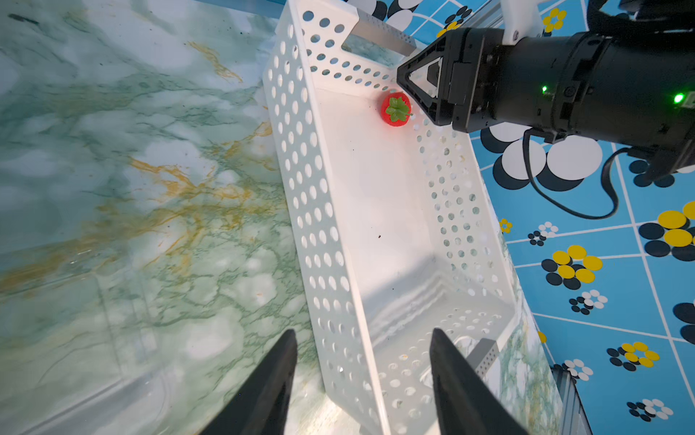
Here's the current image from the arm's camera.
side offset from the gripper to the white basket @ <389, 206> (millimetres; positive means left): -37
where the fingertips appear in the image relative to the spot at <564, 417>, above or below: above
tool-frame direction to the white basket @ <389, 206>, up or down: down
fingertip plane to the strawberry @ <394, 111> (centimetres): 26.0
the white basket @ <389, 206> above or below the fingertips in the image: above
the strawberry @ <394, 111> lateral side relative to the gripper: right
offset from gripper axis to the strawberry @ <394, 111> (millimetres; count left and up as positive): [-45, 48]
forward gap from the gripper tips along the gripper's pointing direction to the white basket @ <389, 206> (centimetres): 19.9
